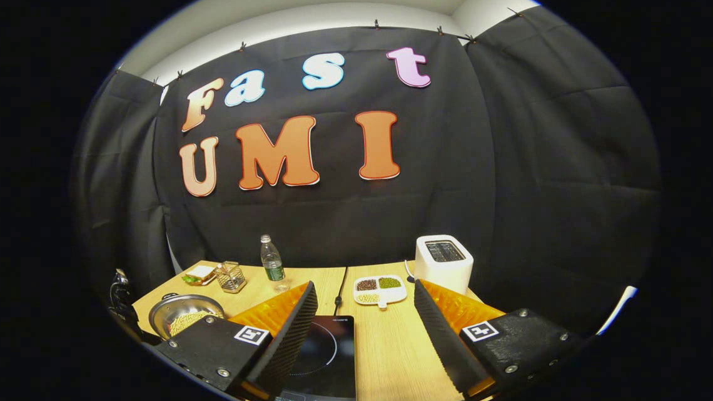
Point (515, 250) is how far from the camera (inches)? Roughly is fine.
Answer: 26 in.
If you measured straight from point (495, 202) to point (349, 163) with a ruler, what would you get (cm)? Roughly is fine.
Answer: 70 cm.
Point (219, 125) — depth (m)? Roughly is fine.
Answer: 0.73 m.
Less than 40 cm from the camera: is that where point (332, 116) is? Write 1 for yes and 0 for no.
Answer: 0
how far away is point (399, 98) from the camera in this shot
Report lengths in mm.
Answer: 744 mm.
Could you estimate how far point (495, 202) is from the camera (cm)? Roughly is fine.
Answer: 78 cm.
